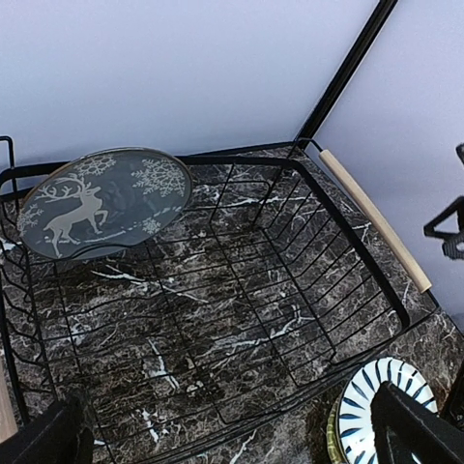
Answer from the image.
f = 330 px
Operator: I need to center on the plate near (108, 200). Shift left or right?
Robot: left
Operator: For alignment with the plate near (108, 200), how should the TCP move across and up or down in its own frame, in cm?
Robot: left by 13.8 cm and down by 2.7 cm
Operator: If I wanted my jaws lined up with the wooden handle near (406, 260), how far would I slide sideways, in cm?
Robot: right by 22.6 cm
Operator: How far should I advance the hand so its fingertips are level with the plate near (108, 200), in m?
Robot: about 0.284 m
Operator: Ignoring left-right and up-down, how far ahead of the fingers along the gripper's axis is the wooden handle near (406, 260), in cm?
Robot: about 27.1 cm
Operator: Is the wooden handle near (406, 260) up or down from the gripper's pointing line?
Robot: down
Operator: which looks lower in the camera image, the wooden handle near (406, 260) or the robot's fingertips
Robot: the robot's fingertips
